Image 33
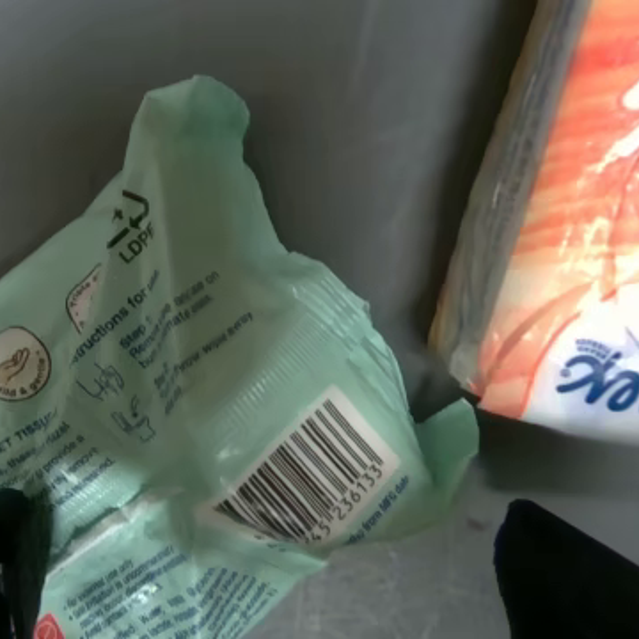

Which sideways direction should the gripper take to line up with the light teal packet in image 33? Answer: Left.
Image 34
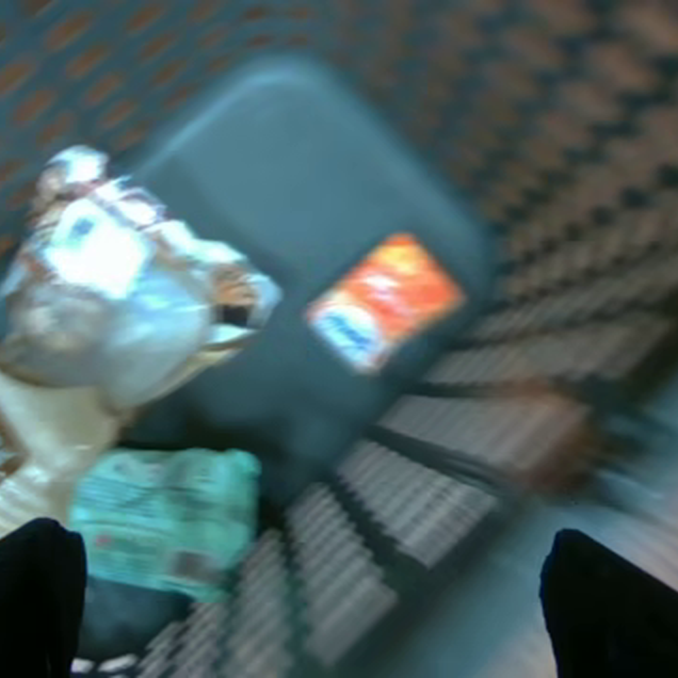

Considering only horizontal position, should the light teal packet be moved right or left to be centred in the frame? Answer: Right.
